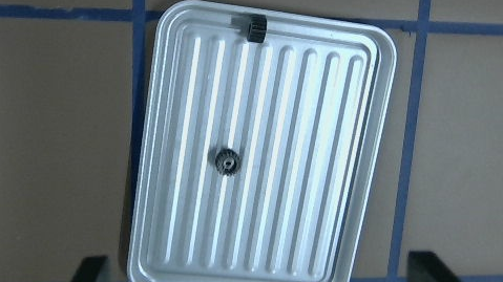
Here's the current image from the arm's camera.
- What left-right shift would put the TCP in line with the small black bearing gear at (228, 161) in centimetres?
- Left by 0.6 cm.
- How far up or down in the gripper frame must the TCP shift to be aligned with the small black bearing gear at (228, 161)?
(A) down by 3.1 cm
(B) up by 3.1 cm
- A
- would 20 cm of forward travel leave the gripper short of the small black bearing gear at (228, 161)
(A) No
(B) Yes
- B
